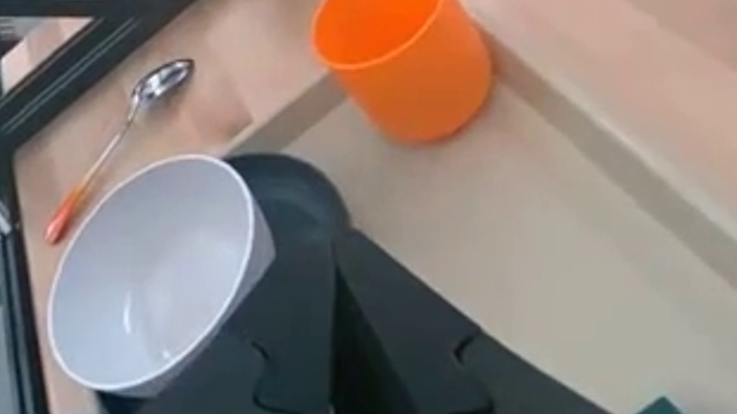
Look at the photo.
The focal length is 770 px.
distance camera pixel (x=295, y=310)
About 8.4 cm

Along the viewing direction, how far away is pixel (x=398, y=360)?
About 7.4 cm

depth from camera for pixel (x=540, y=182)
About 44.5 cm

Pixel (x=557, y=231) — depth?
About 42.6 cm

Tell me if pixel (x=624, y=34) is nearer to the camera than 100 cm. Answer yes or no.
Yes

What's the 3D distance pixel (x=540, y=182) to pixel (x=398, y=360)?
About 38.3 cm

